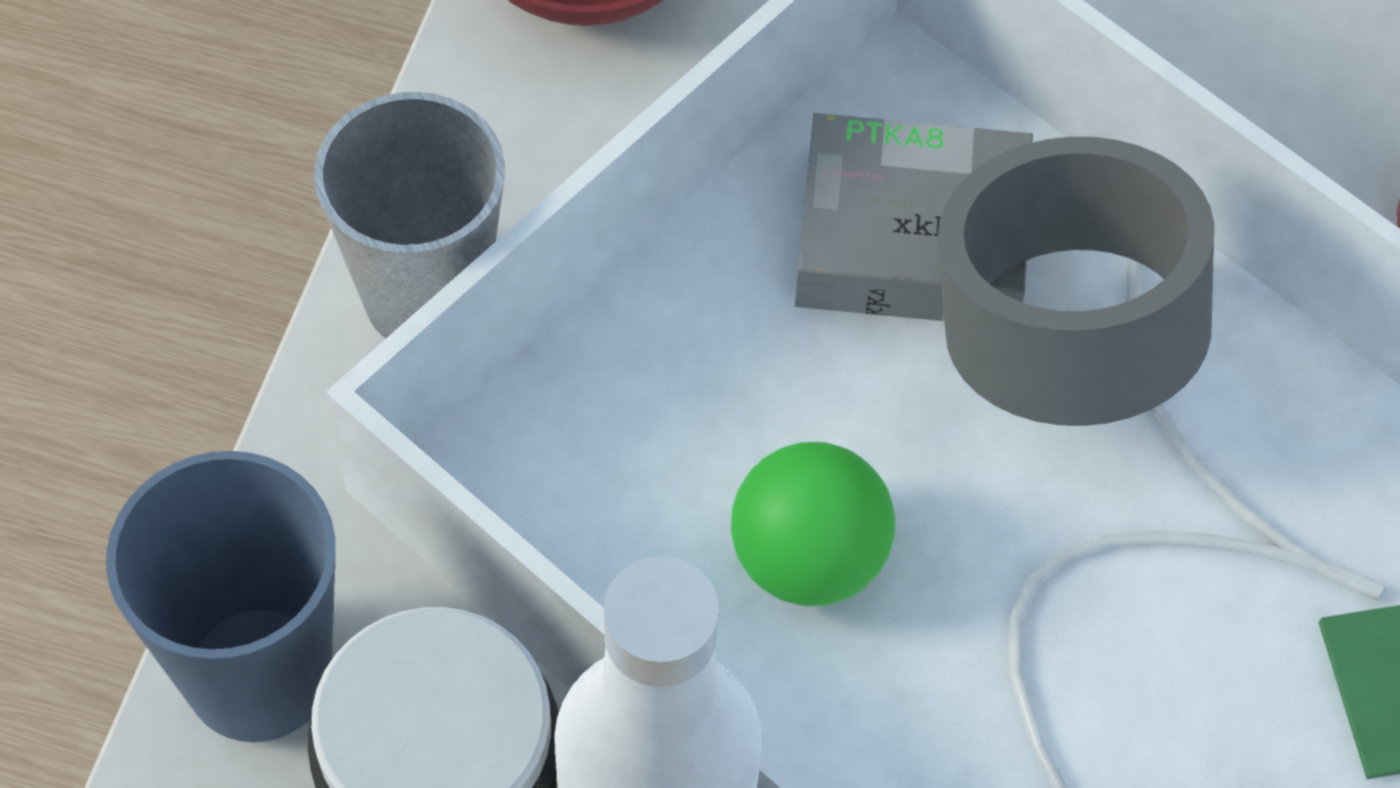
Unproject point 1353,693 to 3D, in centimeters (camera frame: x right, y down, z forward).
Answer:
(22.5, 10.3, 96.2)

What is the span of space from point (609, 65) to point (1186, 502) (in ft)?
0.924

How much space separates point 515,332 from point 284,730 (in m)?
0.167

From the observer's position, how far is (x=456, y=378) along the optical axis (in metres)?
0.994

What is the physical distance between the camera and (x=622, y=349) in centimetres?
102.6

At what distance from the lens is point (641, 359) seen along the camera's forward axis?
1.024m

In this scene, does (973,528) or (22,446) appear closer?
(973,528)

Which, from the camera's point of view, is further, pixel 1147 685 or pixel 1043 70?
pixel 1043 70

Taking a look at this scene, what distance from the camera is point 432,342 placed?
958 mm

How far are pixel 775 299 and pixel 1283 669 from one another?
22.8 centimetres

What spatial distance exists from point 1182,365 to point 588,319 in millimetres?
221

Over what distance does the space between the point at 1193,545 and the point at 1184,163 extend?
0.144 meters

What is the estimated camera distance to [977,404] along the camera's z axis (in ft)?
3.340

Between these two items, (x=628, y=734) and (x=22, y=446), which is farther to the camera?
(x=22, y=446)

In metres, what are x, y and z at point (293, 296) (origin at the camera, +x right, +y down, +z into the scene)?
(-0.258, -0.062, 1.772)

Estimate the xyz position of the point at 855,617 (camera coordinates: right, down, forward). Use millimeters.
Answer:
(54, 78, 977)

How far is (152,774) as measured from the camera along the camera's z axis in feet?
3.108

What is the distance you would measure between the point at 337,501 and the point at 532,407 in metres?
0.078

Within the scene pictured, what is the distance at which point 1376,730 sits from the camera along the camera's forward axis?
956 millimetres

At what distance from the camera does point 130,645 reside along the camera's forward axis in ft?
5.437

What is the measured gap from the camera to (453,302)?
951 mm

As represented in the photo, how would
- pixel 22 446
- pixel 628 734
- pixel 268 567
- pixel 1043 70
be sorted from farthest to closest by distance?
pixel 22 446 > pixel 1043 70 > pixel 268 567 > pixel 628 734

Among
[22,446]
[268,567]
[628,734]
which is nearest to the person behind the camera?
[628,734]
